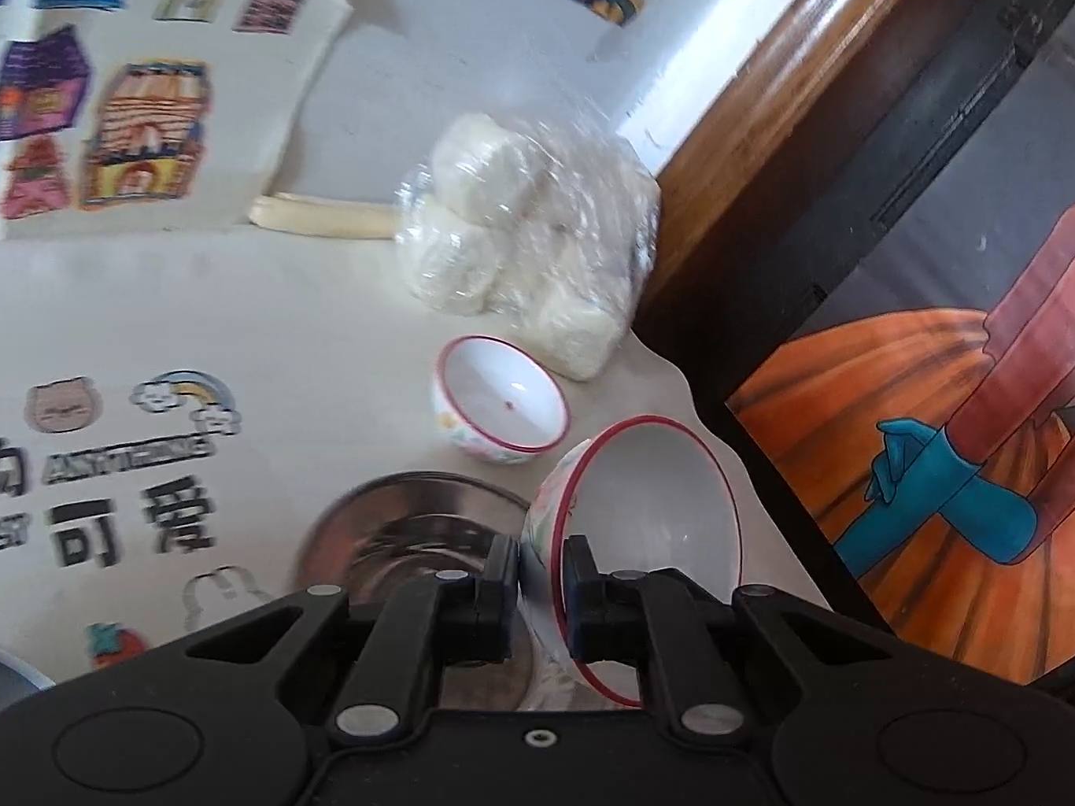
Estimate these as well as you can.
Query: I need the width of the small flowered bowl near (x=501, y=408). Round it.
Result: ~9 cm
